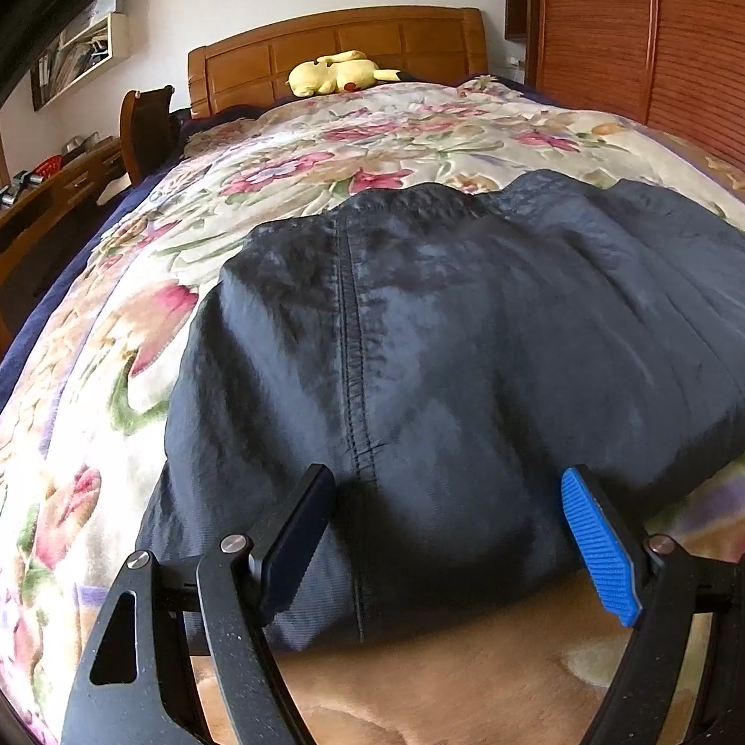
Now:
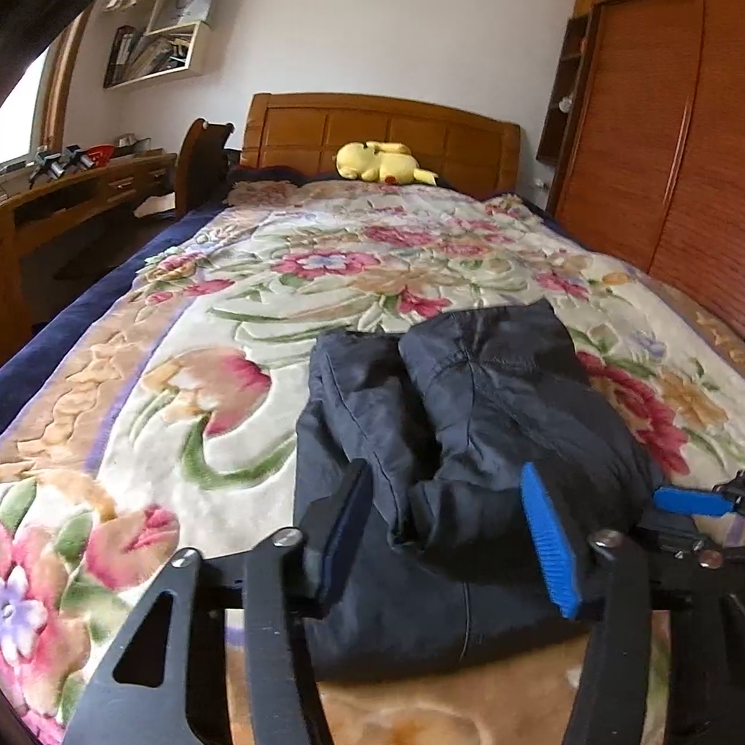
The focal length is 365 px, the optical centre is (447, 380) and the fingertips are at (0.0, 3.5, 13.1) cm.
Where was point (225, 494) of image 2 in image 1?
[142, 434]
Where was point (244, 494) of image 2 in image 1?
[158, 429]
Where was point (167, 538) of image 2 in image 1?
[88, 499]
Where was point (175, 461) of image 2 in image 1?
[104, 415]
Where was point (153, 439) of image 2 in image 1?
[89, 399]
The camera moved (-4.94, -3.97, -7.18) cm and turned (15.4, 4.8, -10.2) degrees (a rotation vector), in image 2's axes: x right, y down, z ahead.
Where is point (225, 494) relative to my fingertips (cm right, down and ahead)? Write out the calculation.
Match in image 1: (142, 434)
Lens distortion: too large to triangulate
Estimated depth ≈ 20.1 cm
Right of the camera ≈ -14.7 cm
Down from the camera ≈ 7.6 cm
Offset = (right, down, depth) − fingertips = (-14.7, 7.6, 20.1) − (0.0, 3.5, 13.1) = (-14.7, 4.1, 7.0) cm
Would closing now pinch that exact spot? no
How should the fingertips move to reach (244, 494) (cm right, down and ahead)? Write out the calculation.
Match in image 1: (158, 429)
Lens distortion: too large to triangulate
Estimated depth ≈ 20.6 cm
Right of the camera ≈ -13.4 cm
Down from the camera ≈ 7.6 cm
Offset = (right, down, depth) − fingertips = (-13.4, 7.6, 20.6) − (0.0, 3.5, 13.1) = (-13.4, 4.1, 7.5) cm
Would closing now pinch that exact spot? no
